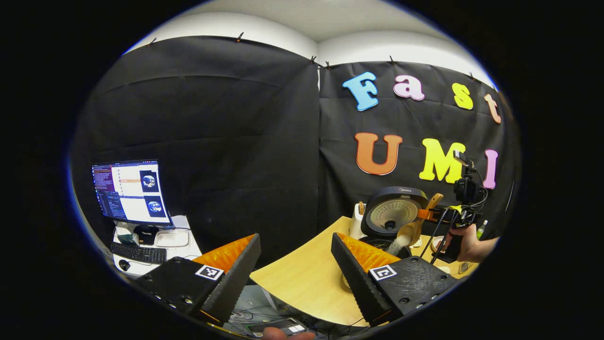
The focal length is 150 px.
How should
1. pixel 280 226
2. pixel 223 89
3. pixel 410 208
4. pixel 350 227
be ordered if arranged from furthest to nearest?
pixel 280 226 > pixel 350 227 > pixel 223 89 > pixel 410 208

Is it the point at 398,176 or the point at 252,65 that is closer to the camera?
the point at 252,65

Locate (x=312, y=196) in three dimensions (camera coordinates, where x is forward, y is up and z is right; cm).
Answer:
(110.9, -21.4, 9.0)

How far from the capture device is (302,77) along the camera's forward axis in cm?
88.4

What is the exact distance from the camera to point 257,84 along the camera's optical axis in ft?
2.265

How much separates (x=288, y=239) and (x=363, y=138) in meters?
0.980

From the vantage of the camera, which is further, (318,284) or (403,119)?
(403,119)

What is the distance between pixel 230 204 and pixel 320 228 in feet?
2.549

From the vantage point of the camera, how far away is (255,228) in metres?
0.843

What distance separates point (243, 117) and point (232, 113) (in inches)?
2.70

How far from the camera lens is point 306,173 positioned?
1039 millimetres

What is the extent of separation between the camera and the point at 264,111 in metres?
0.762

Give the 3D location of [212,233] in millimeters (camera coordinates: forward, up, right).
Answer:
(668, -388, -488)

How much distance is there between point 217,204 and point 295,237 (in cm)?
66.6

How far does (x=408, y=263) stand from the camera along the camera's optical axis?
0.061m

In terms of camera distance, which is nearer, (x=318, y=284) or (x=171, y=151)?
(x=318, y=284)

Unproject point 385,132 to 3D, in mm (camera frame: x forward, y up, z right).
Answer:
(846, 286, 559)

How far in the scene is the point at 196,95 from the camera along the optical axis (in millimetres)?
493

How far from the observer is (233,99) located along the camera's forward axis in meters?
0.631

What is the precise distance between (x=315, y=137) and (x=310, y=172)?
28.5 centimetres

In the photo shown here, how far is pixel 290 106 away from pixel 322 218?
0.977 m

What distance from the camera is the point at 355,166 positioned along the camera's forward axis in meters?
0.982

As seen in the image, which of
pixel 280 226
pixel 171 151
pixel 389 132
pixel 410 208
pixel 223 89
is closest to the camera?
pixel 410 208
